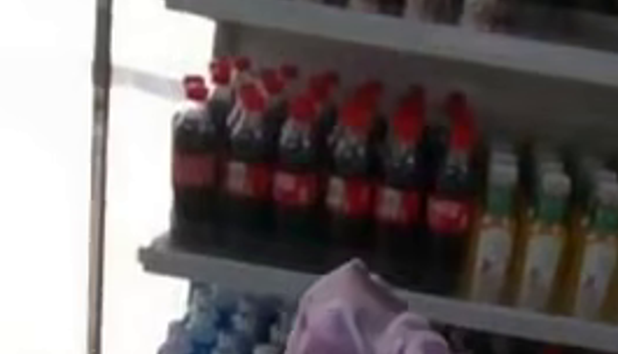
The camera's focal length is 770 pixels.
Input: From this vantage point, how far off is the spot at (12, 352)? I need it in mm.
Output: 1954 millimeters
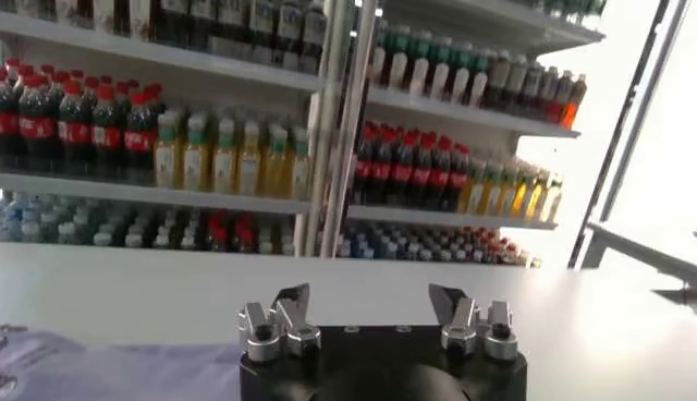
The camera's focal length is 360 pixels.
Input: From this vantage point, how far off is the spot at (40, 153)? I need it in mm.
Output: 869 millimeters
